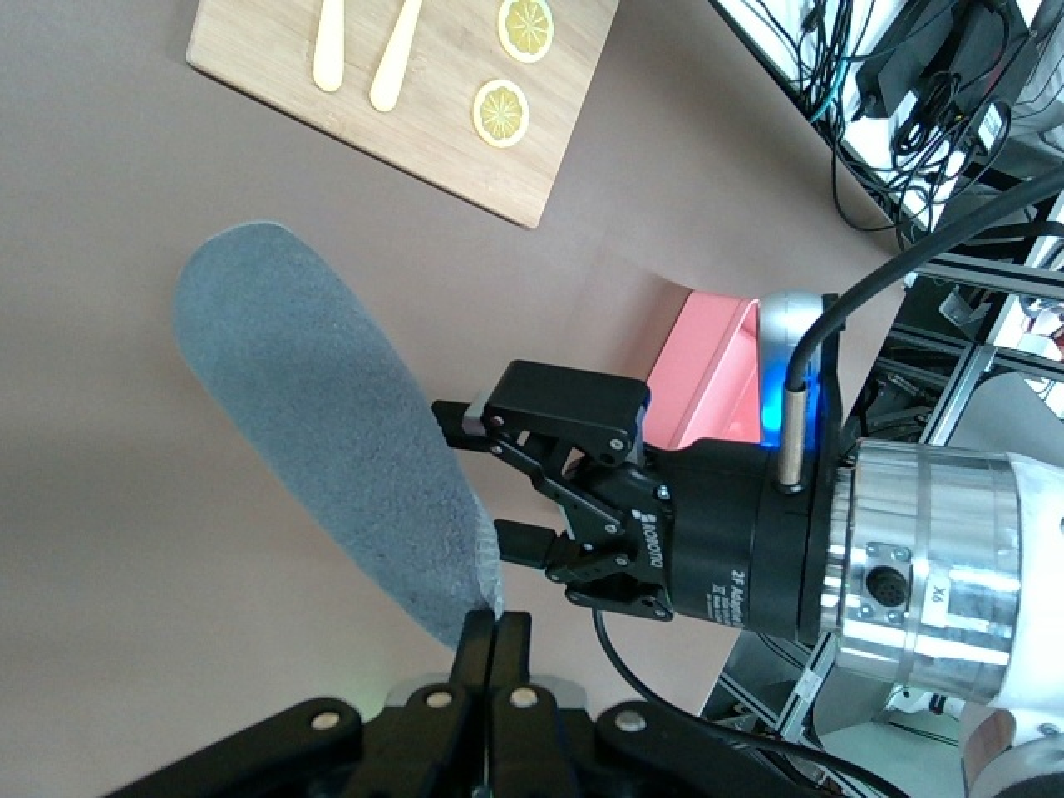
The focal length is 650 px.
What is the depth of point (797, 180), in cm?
92.5
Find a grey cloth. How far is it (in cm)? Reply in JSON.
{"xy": [315, 418], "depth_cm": 17.7}
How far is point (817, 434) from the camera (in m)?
0.27
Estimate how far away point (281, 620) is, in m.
0.67
